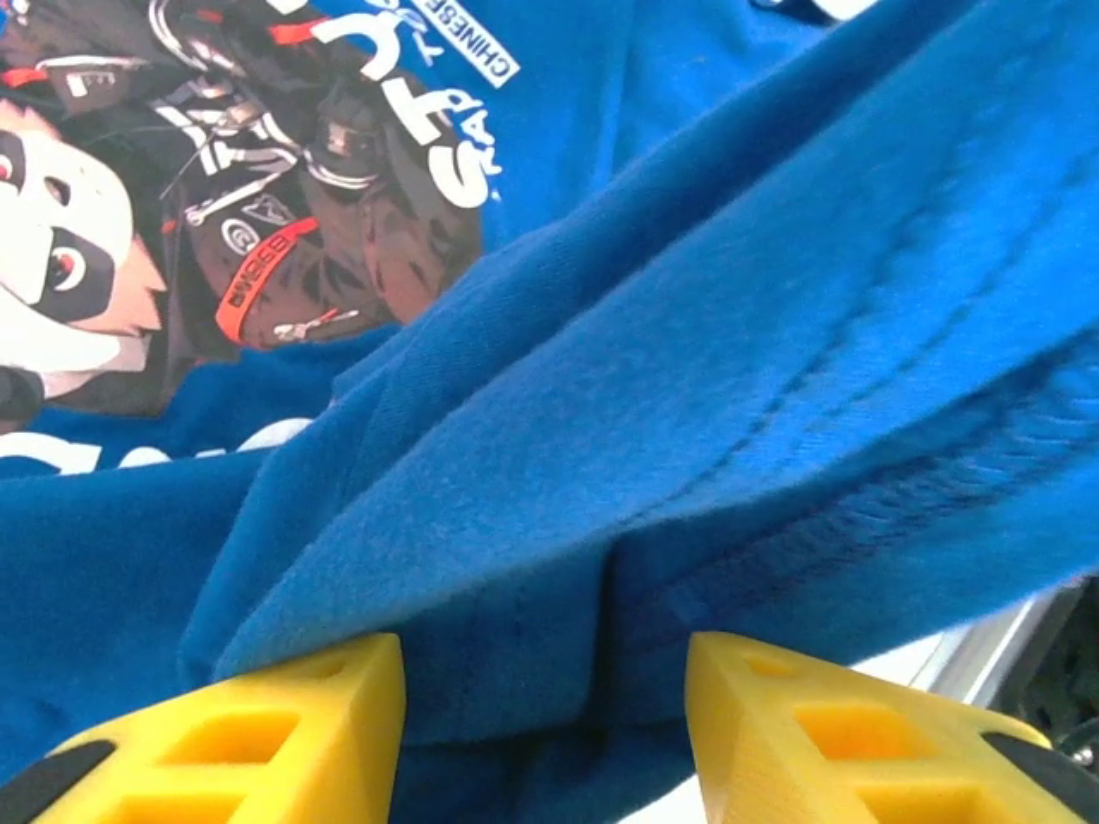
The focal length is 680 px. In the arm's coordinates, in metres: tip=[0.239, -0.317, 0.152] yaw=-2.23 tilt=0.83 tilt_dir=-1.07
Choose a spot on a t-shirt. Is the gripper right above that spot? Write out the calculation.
T-shirt: pixel (768, 393)
Spot straight below the gripper: (532, 667)
Gap right in the picture ≈ 0.001 m
Gap up in the picture ≈ 0.025 m
Picture right, in the arm's axes = (cos(yaw), sin(yaw)) = (cos(-2.23), sin(-2.23)) = (-0.612, -0.790)
Picture up, in the arm's axes = (-sin(yaw), cos(yaw)) = (0.790, -0.612)
Move = gap right × picture right + gap up × picture up = 0.001 × (-0.612, -0.790) + 0.025 × (0.790, -0.612) = (0.019, -0.016) m
Target = tip + move = (0.239, -0.317) + (0.019, -0.016) = (0.258, -0.333) m
Length of the move = √(0.019² + (-0.016)²) = 0.025 m
Lined up (within 0.02 m)? 0.025 ≥ 0.02, so no
